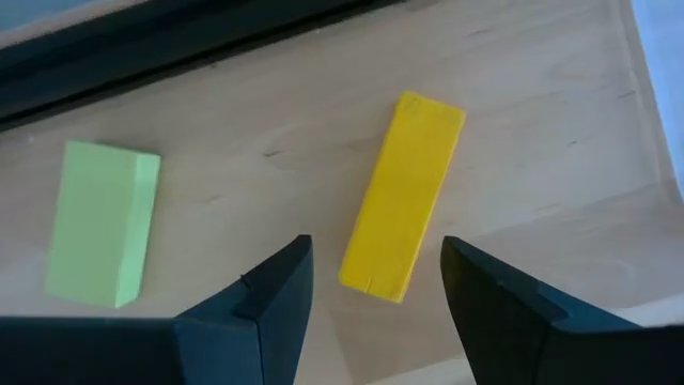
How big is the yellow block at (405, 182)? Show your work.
Real span ~ 7.4 cm
Opposite edges: (368, 293), (434, 101)
Span in the image = sqrt((434 - 368)**2 + (293 - 101)**2) = 203 px
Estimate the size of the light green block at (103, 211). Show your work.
Real span ~ 6.1 cm
Opposite edges: (89, 304), (114, 146)
Span in the image = sqrt((114 - 89)**2 + (304 - 146)**2) = 160 px
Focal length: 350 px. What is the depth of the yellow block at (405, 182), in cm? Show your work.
Distance from the camera = focal length * real span / span in the image = 350 * 7.4 / 203 = 12.8 cm
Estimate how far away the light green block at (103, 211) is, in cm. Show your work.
Distance from the camera = focal length * real span / span in the image = 350 * 6.1 / 160 = 13.3 cm
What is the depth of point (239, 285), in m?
0.073
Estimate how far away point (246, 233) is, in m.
0.140
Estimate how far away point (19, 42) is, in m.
0.118
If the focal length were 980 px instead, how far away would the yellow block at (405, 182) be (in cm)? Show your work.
Distance from the camera = focal length * real span / span in the image = 980 * 7.4 / 203 = 35.7 cm
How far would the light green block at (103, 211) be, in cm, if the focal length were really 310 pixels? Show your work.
Distance from the camera = focal length * real span / span in the image = 310 * 6.1 / 160 = 11.8 cm
